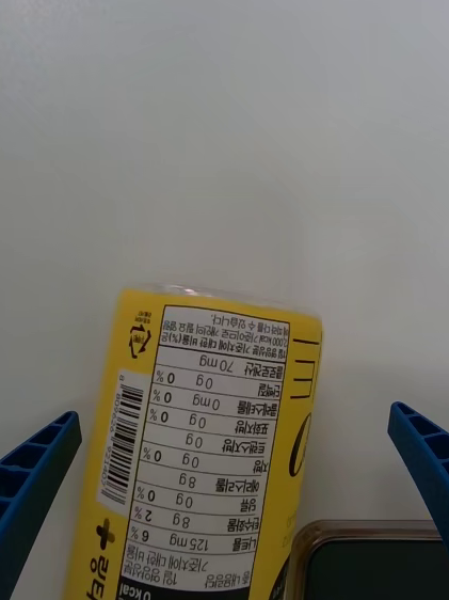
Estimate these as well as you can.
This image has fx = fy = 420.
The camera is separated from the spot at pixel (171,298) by 102 mm.
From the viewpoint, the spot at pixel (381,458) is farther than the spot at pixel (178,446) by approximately 76 mm.
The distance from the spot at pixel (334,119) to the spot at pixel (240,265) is 76 mm.
